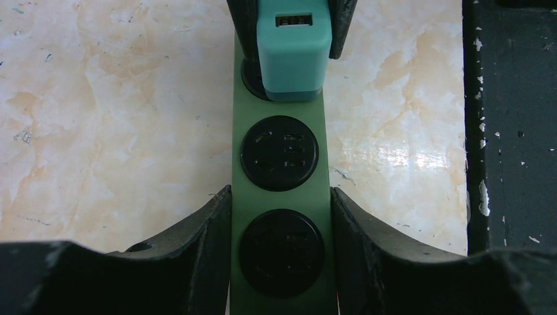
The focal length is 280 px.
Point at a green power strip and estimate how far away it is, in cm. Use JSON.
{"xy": [306, 199], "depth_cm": 12.7}
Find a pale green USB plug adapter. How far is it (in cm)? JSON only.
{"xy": [295, 33], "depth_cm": 9.4}
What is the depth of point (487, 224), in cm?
14.5
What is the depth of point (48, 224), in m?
0.16
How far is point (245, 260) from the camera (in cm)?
11.9
